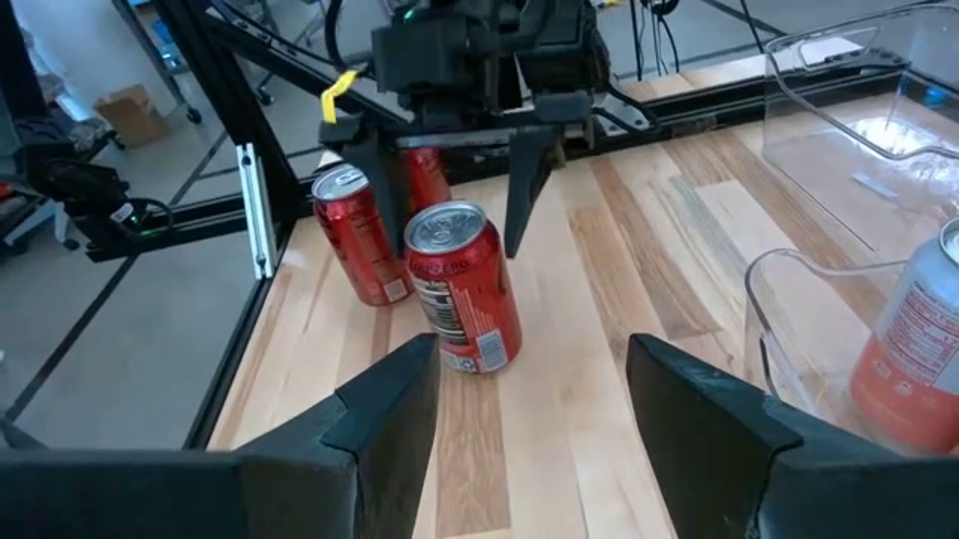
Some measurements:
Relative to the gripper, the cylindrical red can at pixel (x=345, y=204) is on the left.
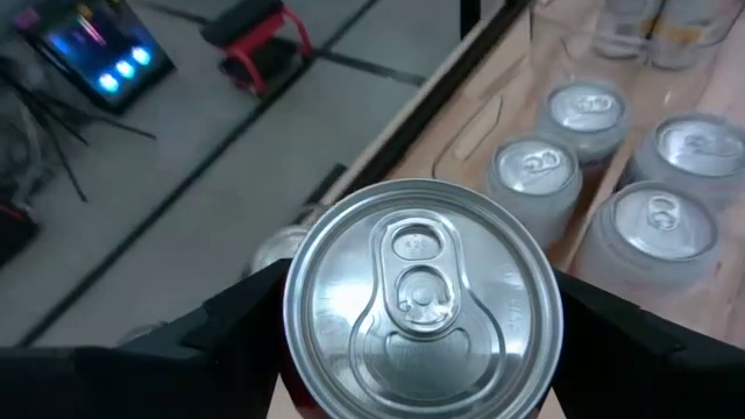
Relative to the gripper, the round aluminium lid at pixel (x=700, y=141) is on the right.
